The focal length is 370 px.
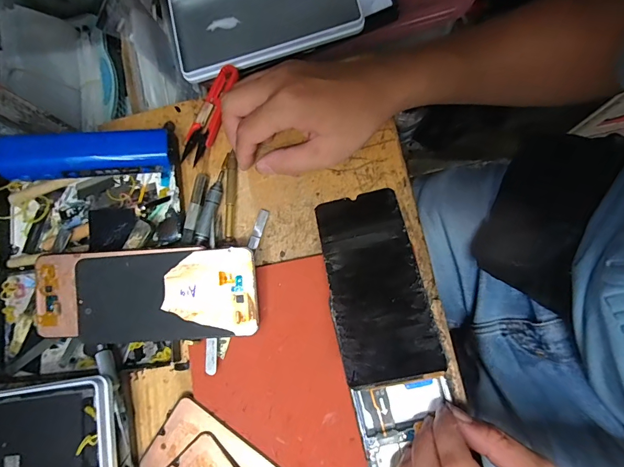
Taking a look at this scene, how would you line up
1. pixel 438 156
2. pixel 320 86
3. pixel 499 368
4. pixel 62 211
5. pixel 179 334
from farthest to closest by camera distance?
pixel 438 156, pixel 499 368, pixel 62 211, pixel 179 334, pixel 320 86

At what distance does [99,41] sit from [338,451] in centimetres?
56.3

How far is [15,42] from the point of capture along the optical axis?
1.427 feet

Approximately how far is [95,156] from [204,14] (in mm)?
181

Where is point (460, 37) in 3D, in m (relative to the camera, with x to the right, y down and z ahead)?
(0.121, -0.161, 0.302)

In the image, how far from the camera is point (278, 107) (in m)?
0.269

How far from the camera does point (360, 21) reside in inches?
13.10

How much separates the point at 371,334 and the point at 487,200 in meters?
0.268

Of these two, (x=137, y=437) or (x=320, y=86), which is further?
(x=137, y=437)

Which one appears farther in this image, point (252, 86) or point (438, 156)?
point (438, 156)

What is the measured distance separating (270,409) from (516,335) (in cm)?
29.9

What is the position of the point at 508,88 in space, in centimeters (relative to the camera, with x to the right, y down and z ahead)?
(16.6, -12.3, 31.3)

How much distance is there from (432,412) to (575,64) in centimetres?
28.8

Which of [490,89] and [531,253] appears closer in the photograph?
[490,89]

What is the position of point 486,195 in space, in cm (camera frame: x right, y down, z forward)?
(20.9, -4.6, 44.7)

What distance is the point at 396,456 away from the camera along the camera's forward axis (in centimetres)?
27.8

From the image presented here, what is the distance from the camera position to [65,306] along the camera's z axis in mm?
310

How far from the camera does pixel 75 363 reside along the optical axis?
0.326 m

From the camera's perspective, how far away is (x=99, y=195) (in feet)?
1.132

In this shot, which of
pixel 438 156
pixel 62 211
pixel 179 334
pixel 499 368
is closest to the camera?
pixel 179 334

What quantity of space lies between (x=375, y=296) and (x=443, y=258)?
0.226 meters

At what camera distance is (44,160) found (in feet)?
0.963

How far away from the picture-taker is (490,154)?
845 millimetres
